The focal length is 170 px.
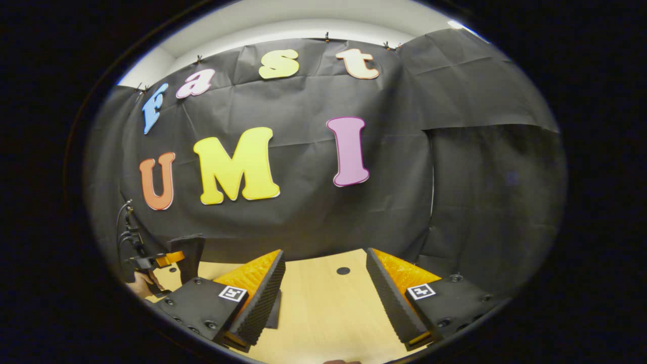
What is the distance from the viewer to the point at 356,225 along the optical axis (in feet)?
2.539

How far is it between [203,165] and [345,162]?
0.627m

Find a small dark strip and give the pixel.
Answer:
(275, 313)

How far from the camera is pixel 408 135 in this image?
75.7 centimetres

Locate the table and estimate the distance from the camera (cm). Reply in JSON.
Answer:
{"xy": [323, 308], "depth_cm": 38.1}

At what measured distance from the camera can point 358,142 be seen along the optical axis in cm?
69.3

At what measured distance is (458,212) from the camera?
65.9 centimetres

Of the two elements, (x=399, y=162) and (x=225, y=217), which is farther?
(x=399, y=162)

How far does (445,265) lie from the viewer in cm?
67.5

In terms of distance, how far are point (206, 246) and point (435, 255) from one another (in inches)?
51.30

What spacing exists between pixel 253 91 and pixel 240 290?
83.6 centimetres

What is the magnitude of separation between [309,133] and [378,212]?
21.66 inches

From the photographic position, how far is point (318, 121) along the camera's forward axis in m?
0.660

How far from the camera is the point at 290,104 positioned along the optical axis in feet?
2.099

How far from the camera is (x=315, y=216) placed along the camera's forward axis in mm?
694

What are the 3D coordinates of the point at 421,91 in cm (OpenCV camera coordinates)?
(57.8, -63.5, 67.1)

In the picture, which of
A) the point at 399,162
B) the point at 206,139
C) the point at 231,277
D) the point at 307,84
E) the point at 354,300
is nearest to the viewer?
the point at 231,277

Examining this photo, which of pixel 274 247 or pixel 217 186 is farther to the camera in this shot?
pixel 274 247

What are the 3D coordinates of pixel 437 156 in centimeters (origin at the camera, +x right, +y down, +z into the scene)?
(64.9, -19.0, 74.5)
